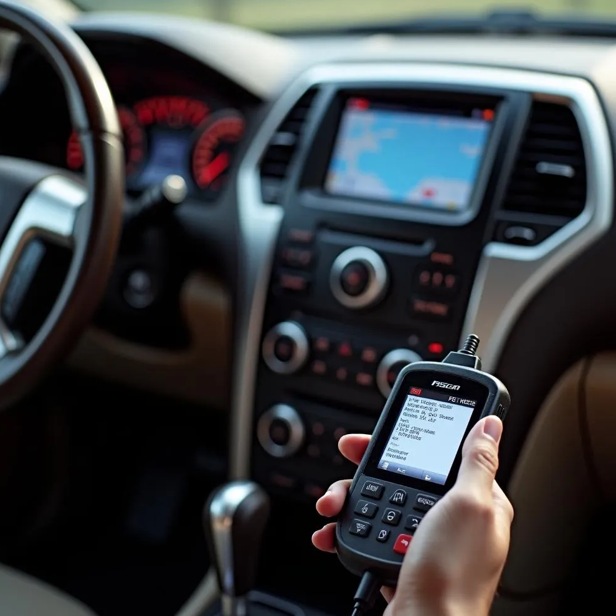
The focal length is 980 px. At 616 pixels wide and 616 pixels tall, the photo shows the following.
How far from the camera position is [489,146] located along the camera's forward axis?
1234mm

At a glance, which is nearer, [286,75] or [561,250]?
[561,250]

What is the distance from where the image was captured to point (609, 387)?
120 centimetres

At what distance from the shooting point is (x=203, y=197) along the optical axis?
1.52m

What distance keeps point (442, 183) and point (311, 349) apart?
0.28 meters

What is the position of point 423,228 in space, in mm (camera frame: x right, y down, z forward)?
(145, -100, 1240)

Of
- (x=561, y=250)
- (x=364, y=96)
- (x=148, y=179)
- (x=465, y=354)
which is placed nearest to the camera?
(x=465, y=354)

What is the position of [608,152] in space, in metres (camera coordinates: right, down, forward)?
(0.35, -0.18, 1.16)

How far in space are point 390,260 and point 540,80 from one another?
29cm

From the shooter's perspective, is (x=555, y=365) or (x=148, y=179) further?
(x=148, y=179)

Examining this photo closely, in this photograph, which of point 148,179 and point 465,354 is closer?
point 465,354

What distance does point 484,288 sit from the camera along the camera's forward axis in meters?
1.18

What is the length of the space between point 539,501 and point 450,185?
0.41 m

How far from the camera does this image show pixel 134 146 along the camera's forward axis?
1.63 m

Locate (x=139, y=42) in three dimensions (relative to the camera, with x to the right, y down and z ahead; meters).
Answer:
(-0.26, -0.41, 1.52)

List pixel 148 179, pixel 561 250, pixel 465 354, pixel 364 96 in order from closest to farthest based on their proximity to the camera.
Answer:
pixel 465 354 → pixel 561 250 → pixel 364 96 → pixel 148 179

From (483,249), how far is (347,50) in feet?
1.51

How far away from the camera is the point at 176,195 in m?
1.39

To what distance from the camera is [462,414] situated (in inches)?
30.5

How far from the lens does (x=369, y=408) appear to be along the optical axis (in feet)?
4.18

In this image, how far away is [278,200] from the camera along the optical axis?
139 centimetres

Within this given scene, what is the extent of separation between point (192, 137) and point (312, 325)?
16.9 inches

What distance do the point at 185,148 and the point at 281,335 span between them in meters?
0.41
